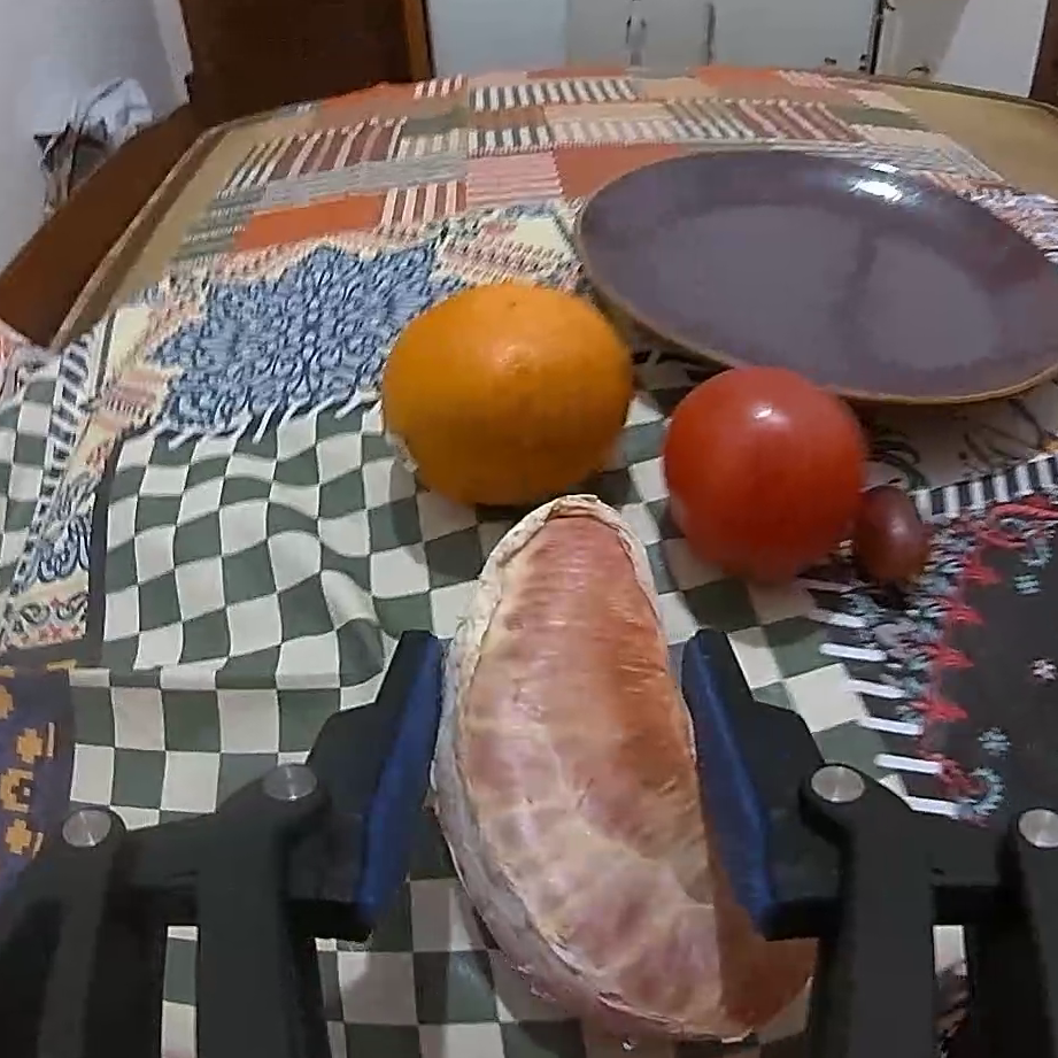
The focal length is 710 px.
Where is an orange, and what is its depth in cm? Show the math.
Position in the image: (506, 386)
Edges: (381, 394), (630, 394)
Span in pixels = 630 − 381 = 249 px
Physical span ≈ 5.9 cm
Depth = focal length × physical span ÷ span in pixels = 710 × 5.9 ÷ 249 = 16.8 cm
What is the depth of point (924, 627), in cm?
15.1
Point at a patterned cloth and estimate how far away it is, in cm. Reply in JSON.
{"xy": [109, 566], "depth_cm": 17.1}
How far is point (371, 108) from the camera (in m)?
1.06
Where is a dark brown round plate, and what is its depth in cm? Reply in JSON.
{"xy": [863, 277], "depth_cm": 25.2}
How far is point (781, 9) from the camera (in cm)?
179.7
